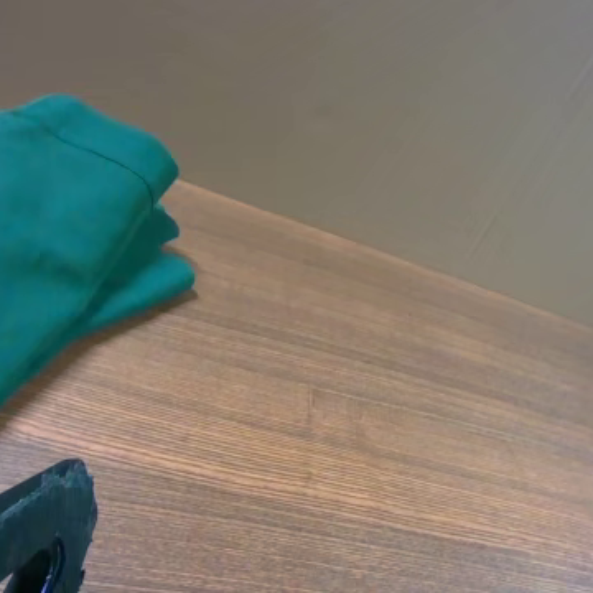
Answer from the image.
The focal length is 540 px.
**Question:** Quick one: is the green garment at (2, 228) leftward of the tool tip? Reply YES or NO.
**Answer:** YES

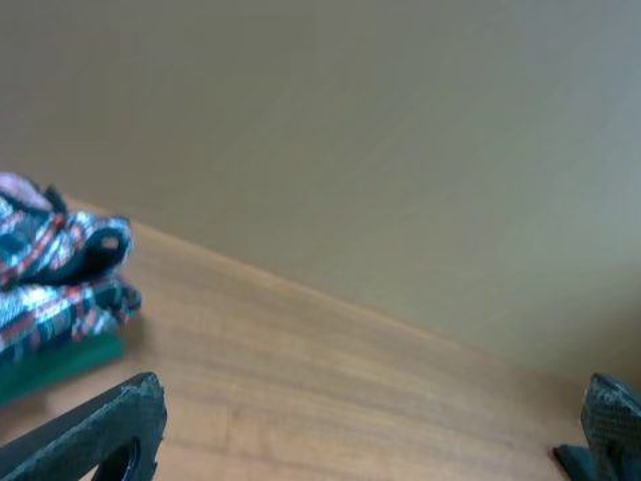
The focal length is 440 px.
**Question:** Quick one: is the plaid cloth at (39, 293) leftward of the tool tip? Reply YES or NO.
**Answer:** YES

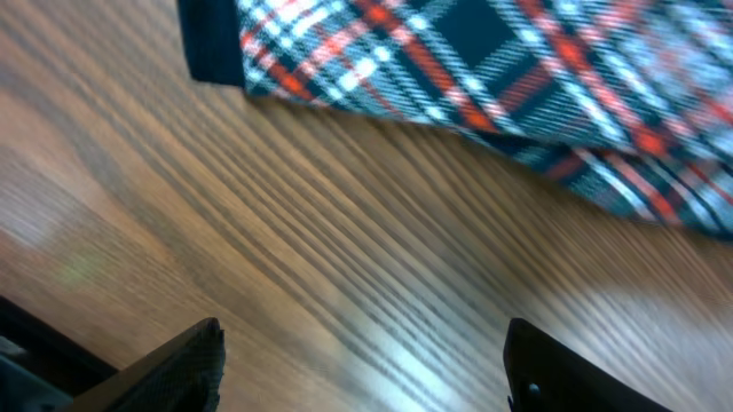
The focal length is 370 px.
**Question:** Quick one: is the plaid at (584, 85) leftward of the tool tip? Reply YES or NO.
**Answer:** NO

